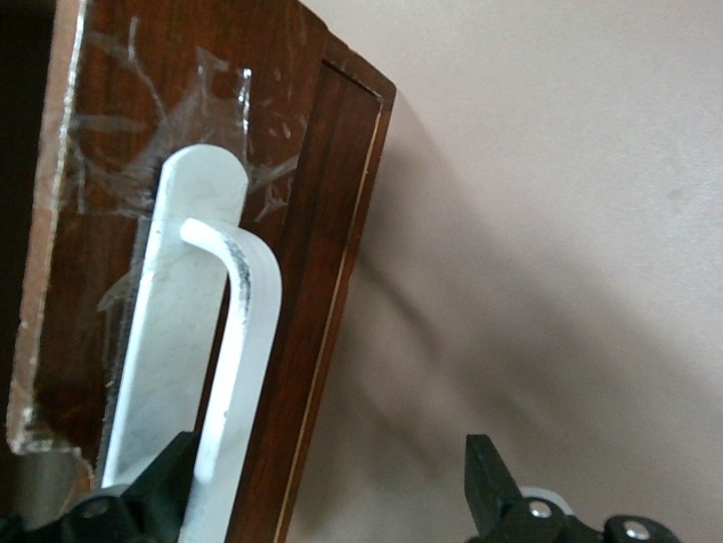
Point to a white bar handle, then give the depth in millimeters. (225, 373), 130 mm
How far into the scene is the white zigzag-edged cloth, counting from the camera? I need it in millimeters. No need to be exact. white zigzag-edged cloth not visible
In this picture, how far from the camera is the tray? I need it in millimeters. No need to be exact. not in the image
